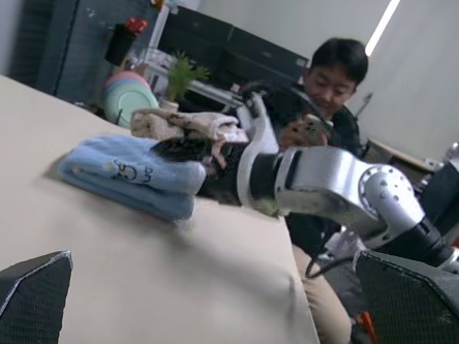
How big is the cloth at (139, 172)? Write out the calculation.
Physical span ~ 15.4 cm
Opposite edges: (74, 148), (194, 193)
Span in the image = sqrt((194 - 74)**2 + (193 - 148)**2) = 128 px
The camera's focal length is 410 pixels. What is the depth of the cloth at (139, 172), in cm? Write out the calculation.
Depth = focal length * physical span / span in the image = 410 * 15.4 / 128 = 49.3 cm
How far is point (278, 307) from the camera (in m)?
0.396
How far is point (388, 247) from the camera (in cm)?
36.9
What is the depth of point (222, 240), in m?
0.490
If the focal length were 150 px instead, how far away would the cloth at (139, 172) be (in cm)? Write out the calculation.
Depth = focal length * physical span / span in the image = 150 * 15.4 / 128 = 18.0 cm
